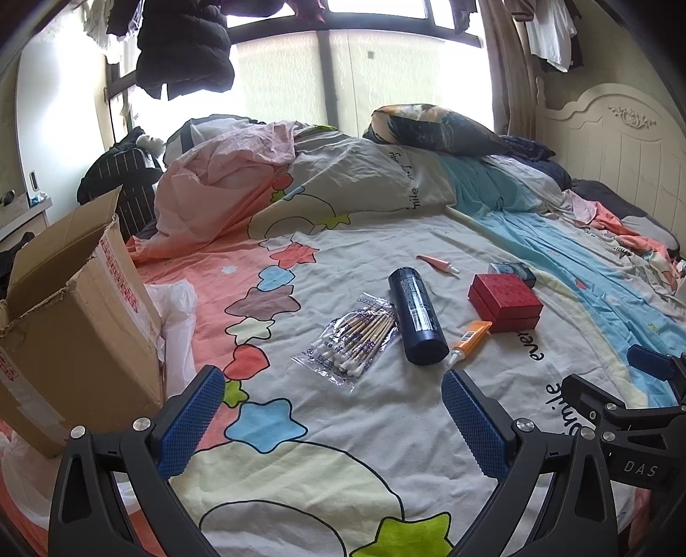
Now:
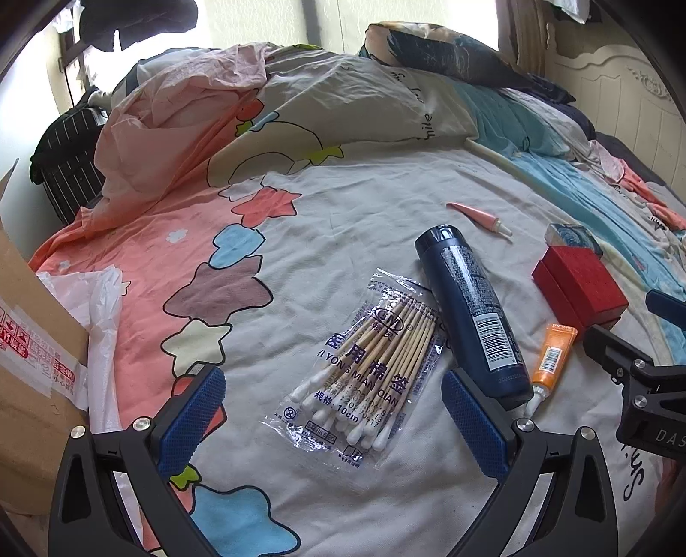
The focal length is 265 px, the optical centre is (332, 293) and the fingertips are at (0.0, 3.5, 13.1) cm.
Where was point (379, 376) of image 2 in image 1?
[359, 339]
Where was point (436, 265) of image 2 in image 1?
[397, 289]
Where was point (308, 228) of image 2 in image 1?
[323, 270]
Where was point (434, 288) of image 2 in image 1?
[396, 303]
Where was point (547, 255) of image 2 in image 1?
[474, 280]
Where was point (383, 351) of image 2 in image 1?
[362, 329]
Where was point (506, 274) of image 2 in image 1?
[447, 295]
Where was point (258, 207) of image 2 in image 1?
[289, 256]
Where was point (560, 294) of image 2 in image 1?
[481, 303]
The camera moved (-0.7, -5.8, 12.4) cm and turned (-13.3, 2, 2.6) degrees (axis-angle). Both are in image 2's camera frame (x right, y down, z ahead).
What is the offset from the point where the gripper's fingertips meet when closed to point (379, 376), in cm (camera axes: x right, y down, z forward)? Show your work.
In image 1: (359, 339)
Lens distortion: small
Corrected for the turn = (359, 339) rotated by (13.3, -2, -2.6) degrees = (350, 276)
Parallax in y = 276 - 376 = -100 px
Pixels from centre = 276 - 293 = -17 px
Depth = (focal length * move down - pixels from centre * move ahead) / parallax = (265 * (-5.8) - (-17) * 12.4) / (-100) = (-1537 - (-210.8)) / (-100) = -1326.2 / (-100) = 13.3 cm
Right of the camera = (x - centre x) * depth / focal length = (379 - 332) * 13.3 / 265 = 2.4 cm
Down from the camera = (y - centre y) * depth / focal length = (376 - 293) * 13.3 / 265 = 4.2 cm
Offset = (right, down, depth) - fingertips = (2.4, 4.2, 13.3) - (0.0, 3.5, 13.1) = (2.4, 0.7, 0.2) cm
Between the fingers? maybe
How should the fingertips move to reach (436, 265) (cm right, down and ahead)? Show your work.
In image 1: (397, 289)
Lens distortion: too large to triangulate
Depth by eye ≈ 16.5 cm
Right of the camera ≈ 6.9 cm
Down from the camera ≈ -1.9 cm
Offset = (right, down, depth) - fingertips = (6.9, -1.9, 16.5) - (0.0, 3.5, 13.1) = (6.9, -5.4, 3.4) cm
Between the fingers? no
